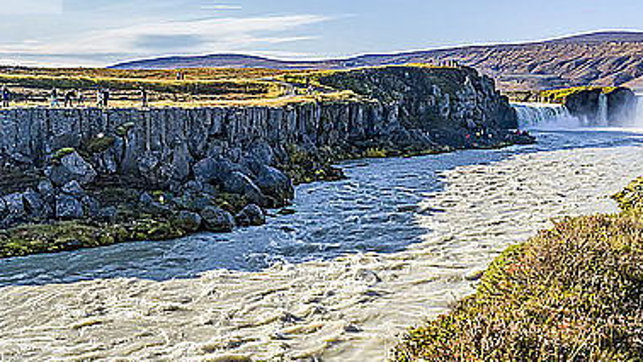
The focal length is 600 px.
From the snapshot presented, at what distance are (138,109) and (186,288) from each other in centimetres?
1522

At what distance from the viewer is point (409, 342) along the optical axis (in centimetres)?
920

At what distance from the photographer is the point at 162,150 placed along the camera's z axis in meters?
28.6

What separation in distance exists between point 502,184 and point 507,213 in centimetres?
1003

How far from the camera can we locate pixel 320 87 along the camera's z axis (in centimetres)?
6103

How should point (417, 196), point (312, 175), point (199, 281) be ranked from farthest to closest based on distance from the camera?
point (312, 175) → point (417, 196) → point (199, 281)

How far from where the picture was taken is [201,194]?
1037 inches

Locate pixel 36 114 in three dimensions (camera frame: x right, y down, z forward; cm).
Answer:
(-1254, -292, 2631)

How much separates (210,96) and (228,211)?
25.5 metres

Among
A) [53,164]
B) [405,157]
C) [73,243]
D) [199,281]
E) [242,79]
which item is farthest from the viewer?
[242,79]

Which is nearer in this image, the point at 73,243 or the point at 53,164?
the point at 73,243

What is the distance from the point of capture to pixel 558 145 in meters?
65.6

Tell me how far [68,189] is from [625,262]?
805 inches

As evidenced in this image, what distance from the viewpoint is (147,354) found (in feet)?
41.3

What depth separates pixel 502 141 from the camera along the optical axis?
65.8 metres

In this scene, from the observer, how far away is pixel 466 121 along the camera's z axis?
7141cm

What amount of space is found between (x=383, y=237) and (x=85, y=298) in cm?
1100

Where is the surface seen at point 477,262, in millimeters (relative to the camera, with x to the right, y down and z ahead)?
(4879, 2559, 18905)

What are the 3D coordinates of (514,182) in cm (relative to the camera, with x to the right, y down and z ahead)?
(1196, 10, 3732)

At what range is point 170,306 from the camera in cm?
1537

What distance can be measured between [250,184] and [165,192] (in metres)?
3.93

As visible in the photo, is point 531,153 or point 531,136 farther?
point 531,136

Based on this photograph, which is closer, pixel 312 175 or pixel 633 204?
pixel 633 204
